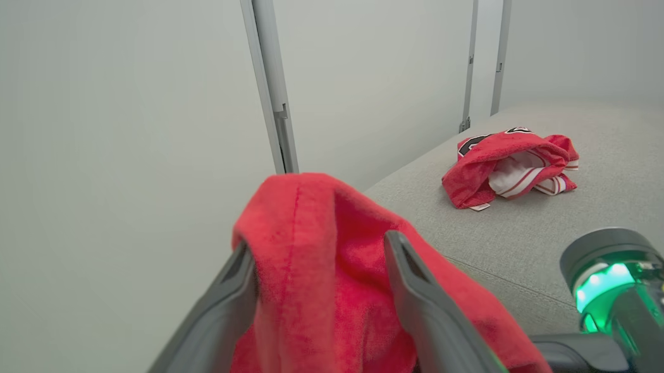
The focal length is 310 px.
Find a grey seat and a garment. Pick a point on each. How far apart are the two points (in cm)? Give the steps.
Grey seat: pixel (645, 177), depth ~ 48.4 cm
Garment: pixel (513, 162), depth ~ 45.3 cm
Gap across the image ~ 24.6 cm
Depth gap = 48.4 - 45.3 = 3.1 cm
Total distance = sqrt(gap across the image**2 + depth gap**2) = sqrt(24.6**2 + 3.1**2) = 24.8 cm
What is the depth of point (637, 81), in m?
0.971
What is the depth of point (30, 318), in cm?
44.8
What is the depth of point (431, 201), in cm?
52.0
